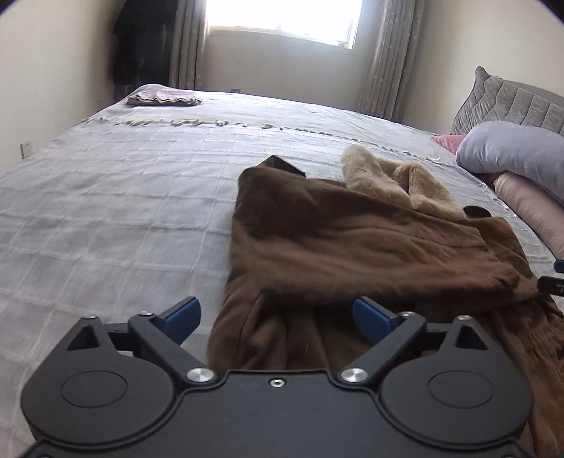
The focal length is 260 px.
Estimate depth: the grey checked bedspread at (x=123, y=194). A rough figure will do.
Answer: ~34 cm.
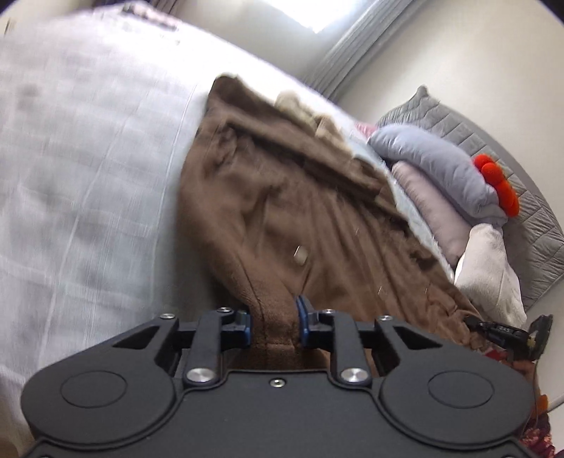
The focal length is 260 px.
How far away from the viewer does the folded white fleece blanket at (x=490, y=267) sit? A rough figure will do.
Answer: ~55 cm.
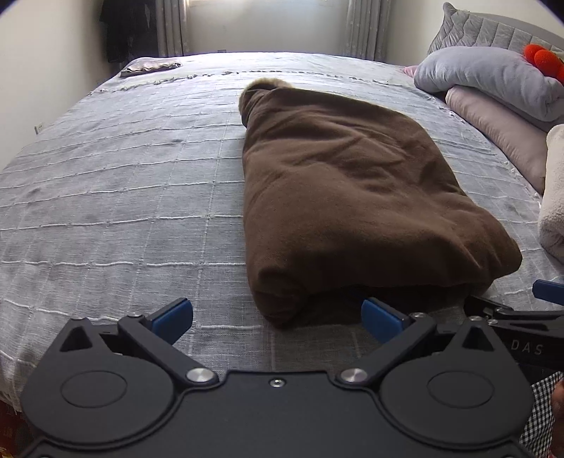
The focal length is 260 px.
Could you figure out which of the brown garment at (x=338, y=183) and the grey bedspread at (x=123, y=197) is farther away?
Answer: The grey bedspread.
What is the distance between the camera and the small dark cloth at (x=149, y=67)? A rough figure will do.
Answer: ~96 cm.
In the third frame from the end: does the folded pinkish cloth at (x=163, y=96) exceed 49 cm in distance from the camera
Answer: Yes.
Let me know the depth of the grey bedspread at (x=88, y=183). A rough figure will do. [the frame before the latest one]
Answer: ~19 cm.
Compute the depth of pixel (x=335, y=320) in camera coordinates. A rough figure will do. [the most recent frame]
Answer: ~22 cm.
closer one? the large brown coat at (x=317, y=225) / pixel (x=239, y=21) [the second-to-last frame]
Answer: The large brown coat at (x=317, y=225).
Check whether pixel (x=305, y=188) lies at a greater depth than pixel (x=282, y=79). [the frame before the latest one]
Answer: No.
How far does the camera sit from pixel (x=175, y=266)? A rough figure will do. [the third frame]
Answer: ~26 cm.
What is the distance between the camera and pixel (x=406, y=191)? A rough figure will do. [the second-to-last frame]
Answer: ~105 cm.
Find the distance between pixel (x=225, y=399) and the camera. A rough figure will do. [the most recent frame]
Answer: ~5 cm.
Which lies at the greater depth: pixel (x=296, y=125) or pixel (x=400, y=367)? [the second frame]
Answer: Pixel (x=296, y=125).
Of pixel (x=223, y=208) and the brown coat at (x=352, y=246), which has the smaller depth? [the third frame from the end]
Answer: The brown coat at (x=352, y=246).
